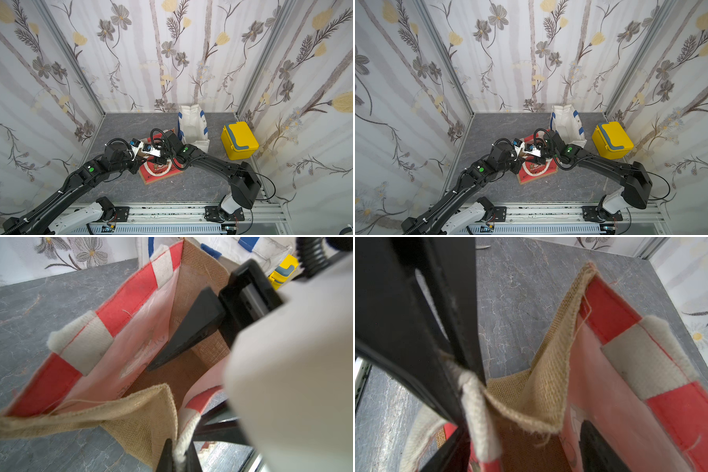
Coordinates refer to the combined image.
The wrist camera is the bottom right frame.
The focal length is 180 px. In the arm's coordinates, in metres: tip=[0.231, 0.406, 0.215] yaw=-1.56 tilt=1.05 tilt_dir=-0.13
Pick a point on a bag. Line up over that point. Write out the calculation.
Bag: at (676, 411)
Where the gripper would land: (490, 447)
Error right in the picture ≈ 0.080 m
Error up in the picture ≈ 0.011 m
Picture right, in the arm's axes = (cos(yaw), sin(yaw)) = (cos(-1.56), sin(-1.56)) = (0.011, -1.000)
Picture up, in the arm's axes = (-sin(yaw), cos(yaw)) = (1.000, 0.011)
Move = error right × picture right + error up × picture up = 0.080 × (0.011, -1.000) + 0.011 × (1.000, 0.011) = (0.012, -0.080) m
Goal = tip + move = (0.231, 0.406) + (0.012, -0.080) = (0.243, 0.326) m
Distance to move = √(0.012² + (-0.080)²) = 0.081 m
Lined up already (within 0.02 m)? 0.081 ≥ 0.02, so no
